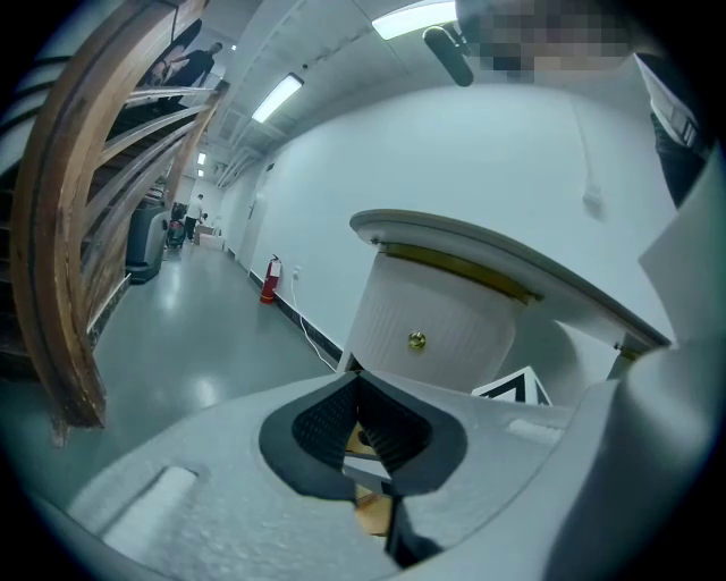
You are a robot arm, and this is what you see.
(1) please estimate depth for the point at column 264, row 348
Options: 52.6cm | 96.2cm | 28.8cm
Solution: 96.2cm
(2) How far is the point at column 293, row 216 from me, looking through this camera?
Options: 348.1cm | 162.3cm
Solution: 162.3cm
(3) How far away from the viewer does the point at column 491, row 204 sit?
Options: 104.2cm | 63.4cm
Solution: 63.4cm
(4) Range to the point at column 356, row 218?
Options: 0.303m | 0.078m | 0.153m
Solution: 0.303m
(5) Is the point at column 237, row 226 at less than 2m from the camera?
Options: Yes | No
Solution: No
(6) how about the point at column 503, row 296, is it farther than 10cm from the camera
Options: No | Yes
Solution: Yes
